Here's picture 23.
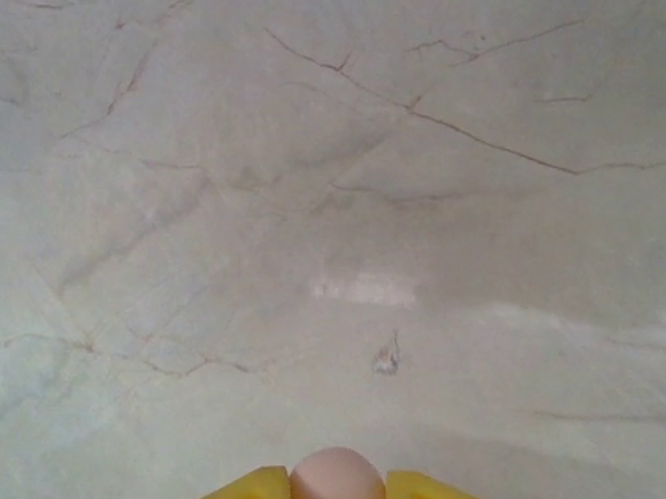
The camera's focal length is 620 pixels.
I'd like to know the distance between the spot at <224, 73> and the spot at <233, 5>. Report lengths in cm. about 1.3 centimeters
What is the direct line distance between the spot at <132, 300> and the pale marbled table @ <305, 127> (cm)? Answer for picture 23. about 6.9 centimeters
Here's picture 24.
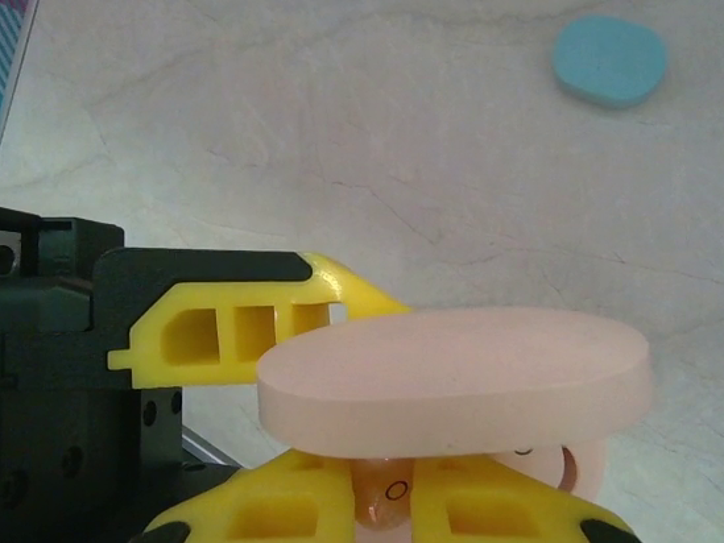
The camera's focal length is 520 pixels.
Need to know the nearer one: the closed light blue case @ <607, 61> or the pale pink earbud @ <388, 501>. the pale pink earbud
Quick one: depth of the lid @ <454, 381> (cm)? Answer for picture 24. about 6.4 centimeters
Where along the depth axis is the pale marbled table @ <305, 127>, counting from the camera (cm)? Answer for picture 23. about 12.1 centimeters
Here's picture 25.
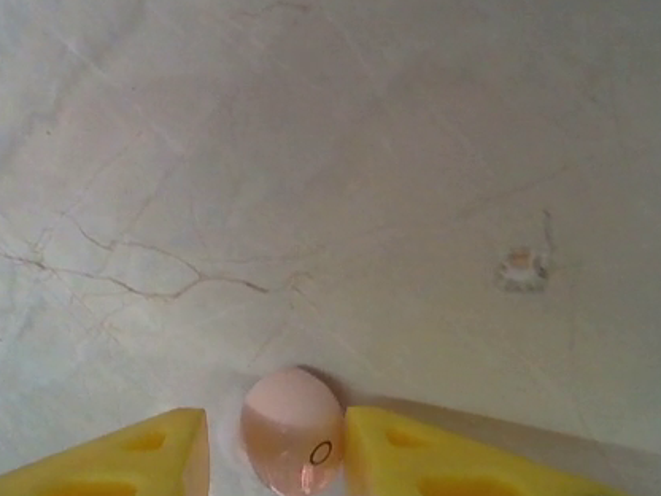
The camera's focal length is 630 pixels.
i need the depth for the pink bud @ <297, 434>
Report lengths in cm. about 9.4 centimeters
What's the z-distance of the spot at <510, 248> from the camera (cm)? about 7.2 centimeters
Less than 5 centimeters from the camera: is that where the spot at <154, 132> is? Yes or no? no
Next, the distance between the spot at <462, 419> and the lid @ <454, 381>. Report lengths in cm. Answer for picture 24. about 0.5 centimeters
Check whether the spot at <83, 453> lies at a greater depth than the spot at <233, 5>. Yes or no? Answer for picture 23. yes
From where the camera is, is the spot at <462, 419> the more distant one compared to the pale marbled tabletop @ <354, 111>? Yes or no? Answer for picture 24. no
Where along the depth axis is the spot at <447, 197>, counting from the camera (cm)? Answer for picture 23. about 11.4 centimeters
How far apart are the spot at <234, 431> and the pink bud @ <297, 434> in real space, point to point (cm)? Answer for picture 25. about 3.0 centimeters
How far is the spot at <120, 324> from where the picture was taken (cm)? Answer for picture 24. about 9.2 centimeters
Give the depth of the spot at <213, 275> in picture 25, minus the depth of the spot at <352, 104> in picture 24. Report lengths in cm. -26.3 centimeters
